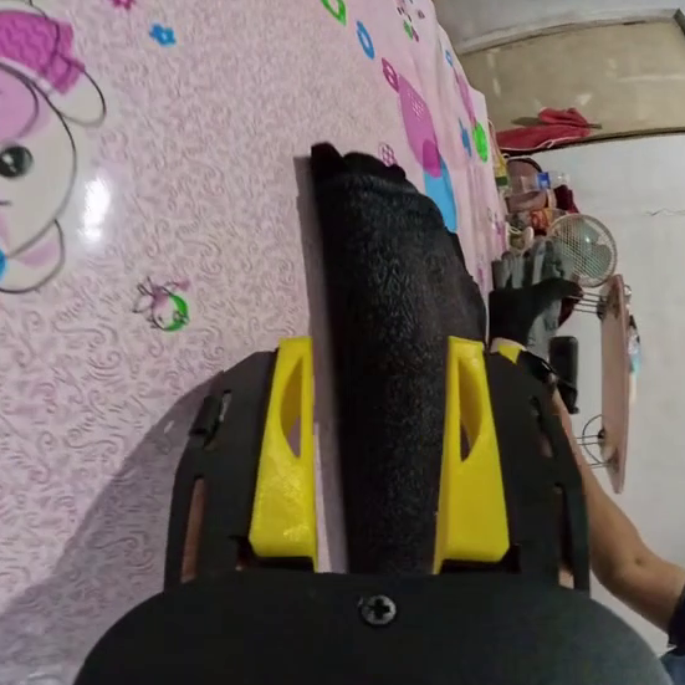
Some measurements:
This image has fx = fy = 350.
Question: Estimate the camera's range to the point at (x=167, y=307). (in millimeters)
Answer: 137 mm

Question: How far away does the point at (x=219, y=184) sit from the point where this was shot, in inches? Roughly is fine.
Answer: 6 in

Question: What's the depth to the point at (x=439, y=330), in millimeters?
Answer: 250 mm

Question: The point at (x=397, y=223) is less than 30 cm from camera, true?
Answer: yes

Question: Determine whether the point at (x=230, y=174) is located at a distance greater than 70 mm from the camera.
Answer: yes

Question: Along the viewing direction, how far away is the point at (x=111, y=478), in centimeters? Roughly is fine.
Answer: 11 cm

